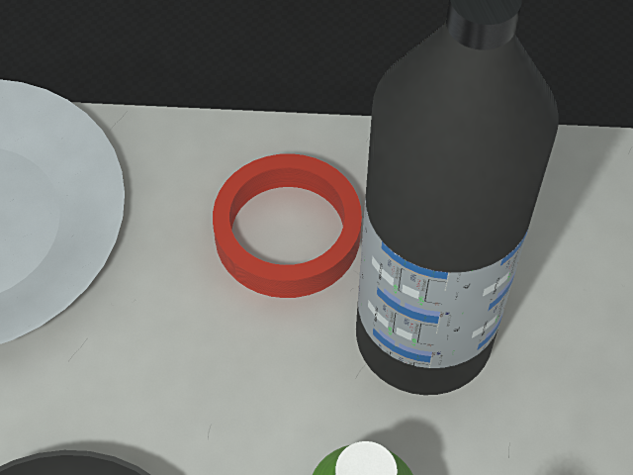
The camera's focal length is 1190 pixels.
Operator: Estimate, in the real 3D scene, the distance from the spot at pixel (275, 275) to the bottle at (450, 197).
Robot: 23 centimeters
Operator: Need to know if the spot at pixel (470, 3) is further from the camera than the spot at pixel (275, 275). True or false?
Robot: False
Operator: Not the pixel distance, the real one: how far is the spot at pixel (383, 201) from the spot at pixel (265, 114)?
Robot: 28 centimeters
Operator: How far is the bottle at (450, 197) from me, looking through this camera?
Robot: 55 centimeters
